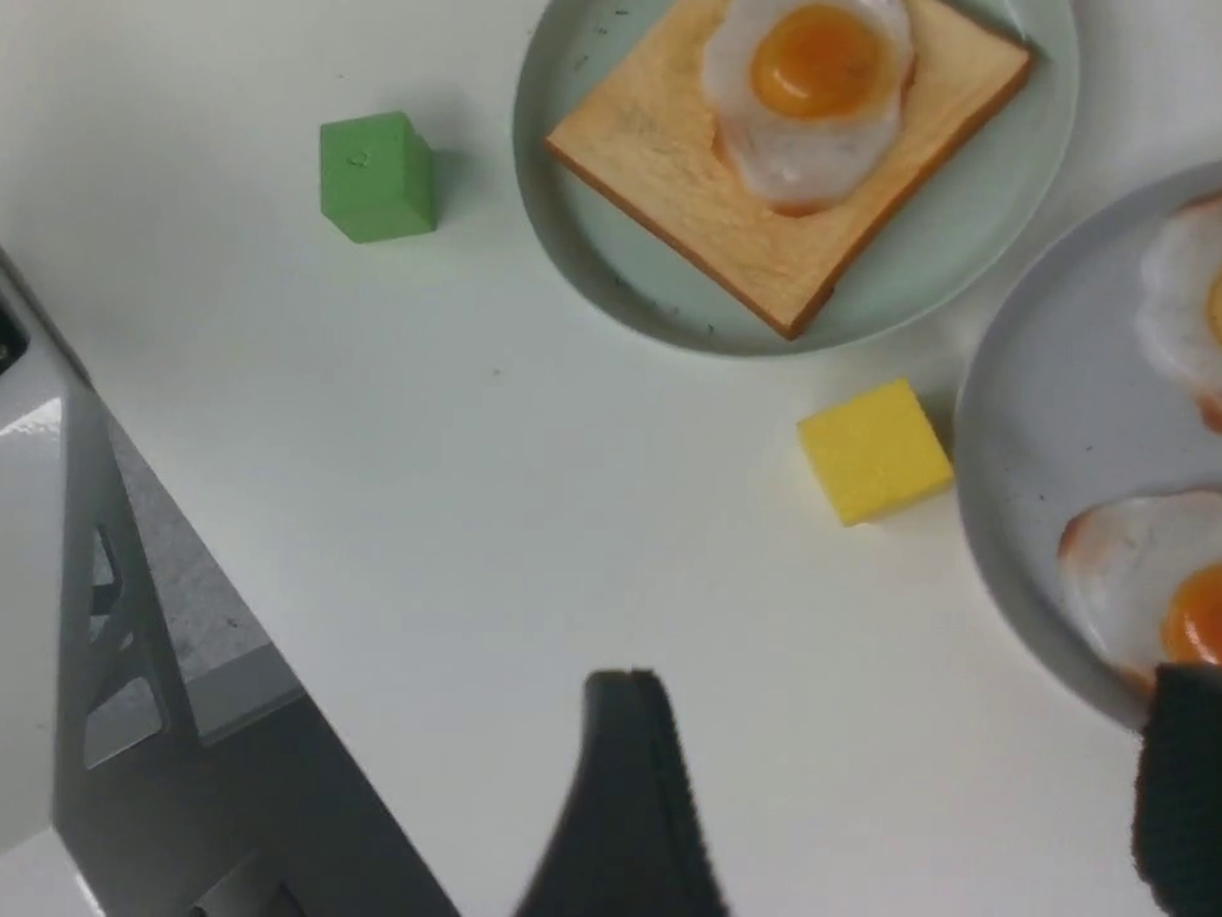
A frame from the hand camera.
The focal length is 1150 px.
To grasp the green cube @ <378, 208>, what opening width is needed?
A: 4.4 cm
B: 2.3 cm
A
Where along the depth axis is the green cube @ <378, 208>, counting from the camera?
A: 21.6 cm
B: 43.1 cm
B
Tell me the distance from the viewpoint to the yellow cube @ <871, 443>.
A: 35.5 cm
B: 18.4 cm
A
